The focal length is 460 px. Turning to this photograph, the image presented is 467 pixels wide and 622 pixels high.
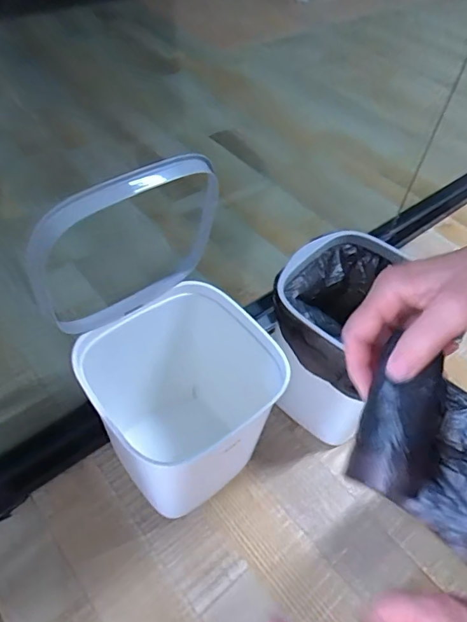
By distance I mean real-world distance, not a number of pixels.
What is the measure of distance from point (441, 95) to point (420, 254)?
1256 millimetres

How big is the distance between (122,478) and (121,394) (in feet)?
0.449

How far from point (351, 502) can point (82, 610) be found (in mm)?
424

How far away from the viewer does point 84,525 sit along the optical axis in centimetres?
69.5

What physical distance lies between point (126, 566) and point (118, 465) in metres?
0.148

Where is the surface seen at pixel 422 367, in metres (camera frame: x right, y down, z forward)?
(0.117, 0.035, 0.286)

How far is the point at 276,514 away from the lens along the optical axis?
2.386ft

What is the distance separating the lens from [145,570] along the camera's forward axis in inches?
25.98

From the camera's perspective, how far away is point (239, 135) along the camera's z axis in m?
1.569

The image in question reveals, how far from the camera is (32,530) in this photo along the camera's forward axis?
68.3cm

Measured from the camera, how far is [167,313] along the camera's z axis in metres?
0.819

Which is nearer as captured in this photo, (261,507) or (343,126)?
(261,507)

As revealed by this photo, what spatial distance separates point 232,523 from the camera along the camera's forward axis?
0.709 m

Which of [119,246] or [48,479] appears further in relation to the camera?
[119,246]

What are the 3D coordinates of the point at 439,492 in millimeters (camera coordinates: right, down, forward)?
(140, 123, 315)

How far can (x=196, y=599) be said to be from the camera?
0.649 metres

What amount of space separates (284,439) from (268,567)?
20.1cm

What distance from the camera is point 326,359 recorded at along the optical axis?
63.0 centimetres

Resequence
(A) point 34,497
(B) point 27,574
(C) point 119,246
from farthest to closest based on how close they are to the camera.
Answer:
(C) point 119,246 > (A) point 34,497 > (B) point 27,574

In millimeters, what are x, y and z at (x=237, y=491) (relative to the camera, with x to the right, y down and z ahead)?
(7, 288, 741)

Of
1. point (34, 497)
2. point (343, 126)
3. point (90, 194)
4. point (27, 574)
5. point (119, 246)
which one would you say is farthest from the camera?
point (343, 126)

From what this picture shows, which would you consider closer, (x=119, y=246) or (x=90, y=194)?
(x=90, y=194)

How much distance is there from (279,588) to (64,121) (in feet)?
4.886
